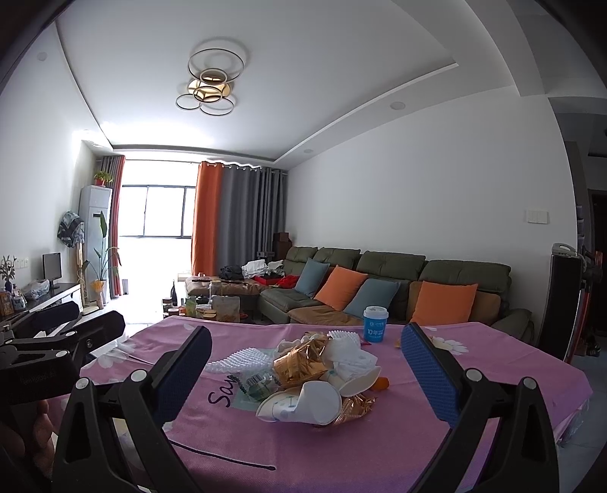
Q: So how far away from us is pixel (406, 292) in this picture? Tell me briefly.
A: I'd estimate 1.63 m.
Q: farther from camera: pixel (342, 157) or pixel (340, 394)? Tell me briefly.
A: The more distant is pixel (342, 157).
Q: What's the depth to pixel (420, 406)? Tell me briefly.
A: Roughly 0.25 m from the viewpoint.
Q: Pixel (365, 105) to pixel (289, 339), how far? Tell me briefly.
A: Around 2.35 m.
